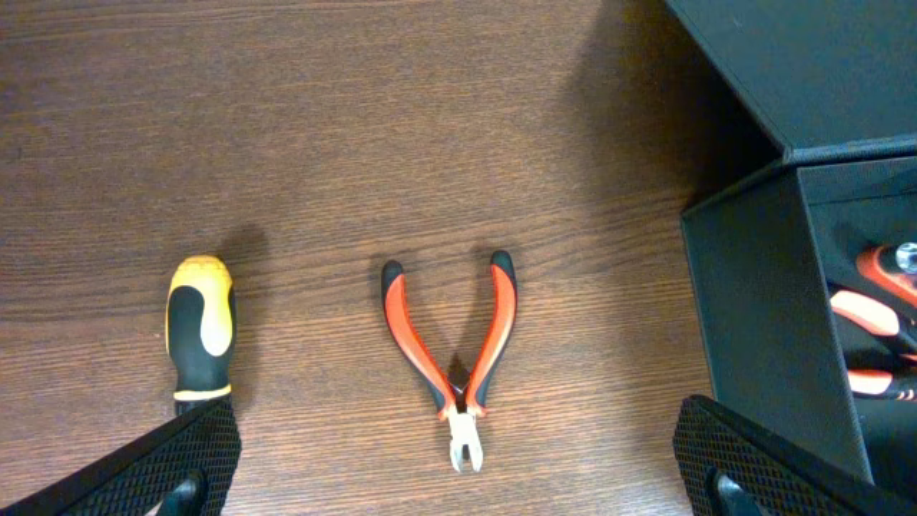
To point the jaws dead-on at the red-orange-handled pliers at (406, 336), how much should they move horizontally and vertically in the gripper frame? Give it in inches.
The in-plane displacement from the gripper axis to the red-orange-handled pliers at (406, 336) amounts to 1.0 inches to the left and 2.5 inches down.

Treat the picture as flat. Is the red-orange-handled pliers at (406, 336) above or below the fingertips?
In the picture, the red-orange-handled pliers at (406, 336) is above the fingertips.

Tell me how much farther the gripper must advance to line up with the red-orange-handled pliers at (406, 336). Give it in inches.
4.6 inches or so.

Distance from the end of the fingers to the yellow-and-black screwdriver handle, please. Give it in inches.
That's about 6.5 inches.

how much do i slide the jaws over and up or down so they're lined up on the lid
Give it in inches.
Move 6.3 inches to the right and 2.4 inches up to align with the lid.

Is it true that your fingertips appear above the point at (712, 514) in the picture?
Yes.

